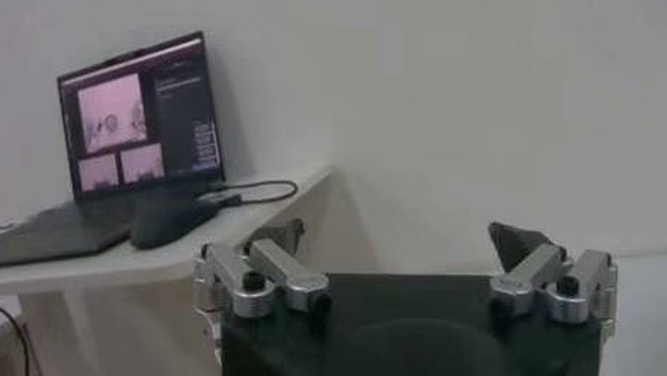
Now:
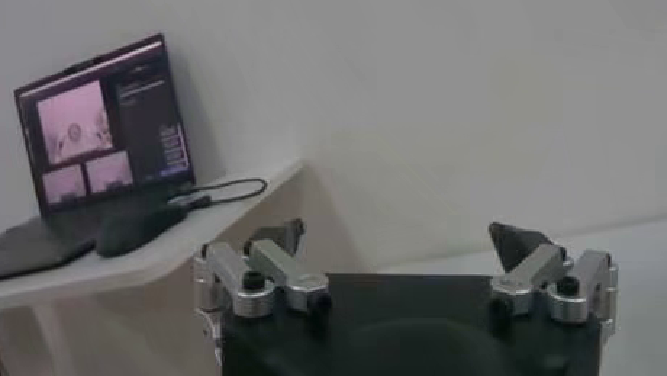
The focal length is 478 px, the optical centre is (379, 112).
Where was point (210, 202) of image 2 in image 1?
[241, 202]
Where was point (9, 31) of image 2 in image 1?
[56, 20]
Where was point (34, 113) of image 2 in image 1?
[74, 102]
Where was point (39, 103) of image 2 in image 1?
[80, 92]
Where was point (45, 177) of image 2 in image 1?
[81, 164]
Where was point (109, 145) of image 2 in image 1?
[143, 137]
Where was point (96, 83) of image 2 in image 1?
[135, 76]
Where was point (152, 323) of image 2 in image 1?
[173, 313]
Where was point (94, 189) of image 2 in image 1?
[127, 179]
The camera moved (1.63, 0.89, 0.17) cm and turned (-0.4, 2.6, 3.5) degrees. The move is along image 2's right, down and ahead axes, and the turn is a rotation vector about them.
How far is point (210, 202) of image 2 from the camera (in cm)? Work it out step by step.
Same point in image 1: (241, 202)
Lens distortion: small
Without the rotation = (241, 202) rotated by (0.4, -2.6, -3.5) degrees = (223, 209)
Disparity in x = 223 - 210 = 13 px
Pixels from centre = 223 - 379 = -156 px
Depth = (focal length * move right - pixels from centre * move ahead) / disparity = (478 * 1.63 - (-156) * 0.17) / 13 = (779.14 - (-26.52)) / 13 = 805.66 / 13 = 62.0 cm
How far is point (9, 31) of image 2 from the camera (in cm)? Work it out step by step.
Same point in image 1: (56, 20)
Lens distortion: small
Without the rotation = (56, 20) rotated by (0.4, -2.6, -3.5) degrees = (18, 35)
Disparity in x = 18 - 9 = 9 px, too small to triangulate
Estimated depth ~ 89.1 cm
